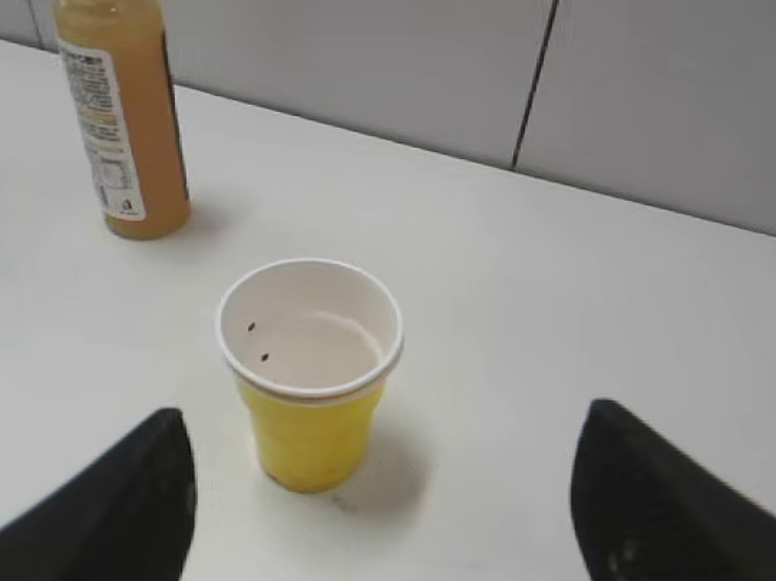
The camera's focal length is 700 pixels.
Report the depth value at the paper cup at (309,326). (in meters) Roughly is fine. It's 0.30 meters away.
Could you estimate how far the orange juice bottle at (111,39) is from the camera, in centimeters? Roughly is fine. The camera is 33 centimeters from the orange juice bottle at (111,39).
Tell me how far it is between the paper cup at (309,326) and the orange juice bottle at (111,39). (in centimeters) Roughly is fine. Straight line: 17 centimeters.
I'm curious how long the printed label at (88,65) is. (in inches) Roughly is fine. I'd say 4 inches.
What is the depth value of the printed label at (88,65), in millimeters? 336 millimeters from the camera.
